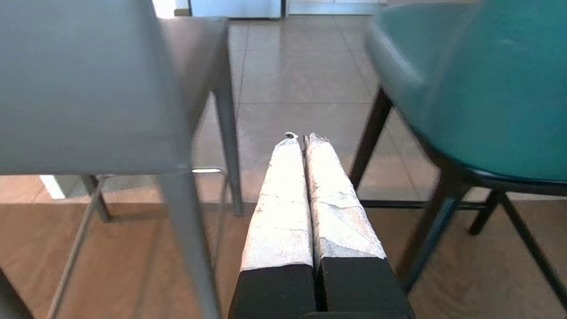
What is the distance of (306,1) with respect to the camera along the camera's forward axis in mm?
2294

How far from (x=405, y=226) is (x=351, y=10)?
182.3cm

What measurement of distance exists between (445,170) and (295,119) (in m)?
1.035

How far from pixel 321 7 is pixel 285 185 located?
2458 mm

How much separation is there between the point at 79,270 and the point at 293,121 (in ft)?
2.947

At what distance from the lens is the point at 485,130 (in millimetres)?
331

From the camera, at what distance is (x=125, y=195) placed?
1.032 meters

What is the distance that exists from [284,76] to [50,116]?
4.750 ft

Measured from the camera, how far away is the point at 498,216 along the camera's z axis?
989 millimetres

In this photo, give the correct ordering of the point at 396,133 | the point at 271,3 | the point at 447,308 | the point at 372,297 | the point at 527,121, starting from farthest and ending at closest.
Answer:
1. the point at 271,3
2. the point at 396,133
3. the point at 447,308
4. the point at 527,121
5. the point at 372,297

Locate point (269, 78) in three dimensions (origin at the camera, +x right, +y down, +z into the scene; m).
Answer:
(-0.067, -0.392, 1.663)

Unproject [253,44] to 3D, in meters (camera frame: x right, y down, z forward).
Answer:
(-0.175, -0.666, 1.982)

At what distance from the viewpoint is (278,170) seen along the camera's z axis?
112 mm

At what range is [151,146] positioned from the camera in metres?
0.328

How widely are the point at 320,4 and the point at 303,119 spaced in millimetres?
1266

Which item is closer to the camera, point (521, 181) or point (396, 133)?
point (521, 181)

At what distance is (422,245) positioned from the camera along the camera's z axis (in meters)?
0.486

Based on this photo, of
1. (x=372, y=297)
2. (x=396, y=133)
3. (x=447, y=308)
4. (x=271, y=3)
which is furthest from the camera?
(x=271, y=3)

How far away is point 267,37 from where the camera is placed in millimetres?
2066

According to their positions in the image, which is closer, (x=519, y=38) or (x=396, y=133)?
(x=519, y=38)

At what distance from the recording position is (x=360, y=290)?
0.074m

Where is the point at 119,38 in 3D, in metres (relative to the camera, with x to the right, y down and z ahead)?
(-0.127, -0.094, 0.262)
